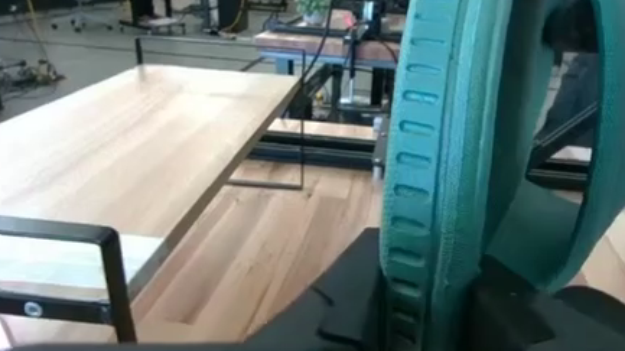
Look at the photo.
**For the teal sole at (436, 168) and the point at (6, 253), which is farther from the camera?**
the point at (6, 253)

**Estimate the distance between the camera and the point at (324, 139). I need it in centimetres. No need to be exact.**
74 cm

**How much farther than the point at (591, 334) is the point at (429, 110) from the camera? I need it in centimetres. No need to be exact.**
2 cm

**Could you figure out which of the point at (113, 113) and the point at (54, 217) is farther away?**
the point at (113, 113)

